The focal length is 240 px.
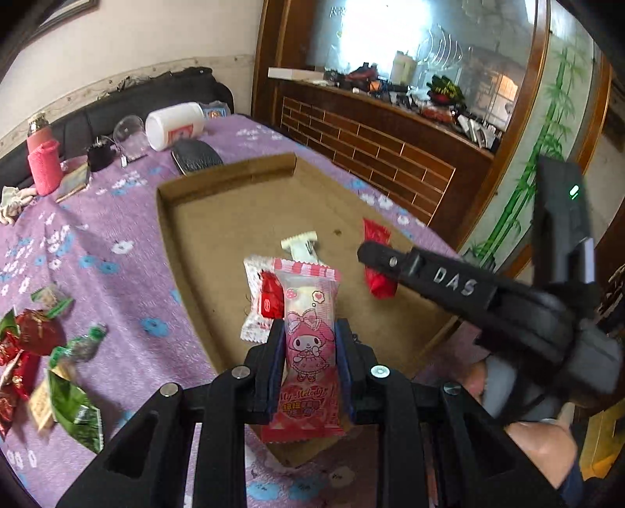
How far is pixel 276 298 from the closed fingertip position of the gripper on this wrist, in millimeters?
53

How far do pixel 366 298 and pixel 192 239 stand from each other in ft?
0.613

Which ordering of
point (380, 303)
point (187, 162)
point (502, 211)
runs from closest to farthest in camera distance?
point (380, 303)
point (187, 162)
point (502, 211)

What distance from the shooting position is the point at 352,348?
0.094 m

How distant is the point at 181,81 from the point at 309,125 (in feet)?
2.816

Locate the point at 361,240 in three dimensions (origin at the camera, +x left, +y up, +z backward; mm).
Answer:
(-58, 26, -272)

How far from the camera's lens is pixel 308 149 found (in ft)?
1.398

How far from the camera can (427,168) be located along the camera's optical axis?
2.393 feet

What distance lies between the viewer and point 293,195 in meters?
0.314

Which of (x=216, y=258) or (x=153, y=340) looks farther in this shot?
(x=216, y=258)

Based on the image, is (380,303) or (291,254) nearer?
(380,303)

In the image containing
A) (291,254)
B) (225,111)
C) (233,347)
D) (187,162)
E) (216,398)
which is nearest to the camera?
(216,398)

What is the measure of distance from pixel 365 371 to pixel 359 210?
8.80 inches

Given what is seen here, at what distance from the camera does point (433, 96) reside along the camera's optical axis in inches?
24.98

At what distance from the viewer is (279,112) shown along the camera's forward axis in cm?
118.6

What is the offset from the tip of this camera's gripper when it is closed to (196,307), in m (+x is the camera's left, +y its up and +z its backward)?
(0.091, -0.001, -0.044)

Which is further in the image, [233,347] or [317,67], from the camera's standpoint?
[317,67]

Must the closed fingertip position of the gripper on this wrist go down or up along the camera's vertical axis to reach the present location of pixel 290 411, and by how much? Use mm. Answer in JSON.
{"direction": "down", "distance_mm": 31}

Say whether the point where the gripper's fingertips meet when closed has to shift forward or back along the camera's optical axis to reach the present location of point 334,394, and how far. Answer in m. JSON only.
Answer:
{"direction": "back", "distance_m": 0.030}

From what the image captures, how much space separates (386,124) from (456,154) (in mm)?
279

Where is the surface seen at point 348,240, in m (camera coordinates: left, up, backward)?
(-0.043, 0.025, -0.268)

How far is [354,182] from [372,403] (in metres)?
0.315

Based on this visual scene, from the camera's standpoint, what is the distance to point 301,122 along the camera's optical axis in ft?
3.458

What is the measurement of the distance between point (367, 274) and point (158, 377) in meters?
0.170

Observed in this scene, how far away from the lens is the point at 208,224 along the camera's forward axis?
251mm

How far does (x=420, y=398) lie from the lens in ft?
0.217

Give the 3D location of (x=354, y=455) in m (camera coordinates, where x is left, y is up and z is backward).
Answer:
(-0.029, -0.130, -0.122)
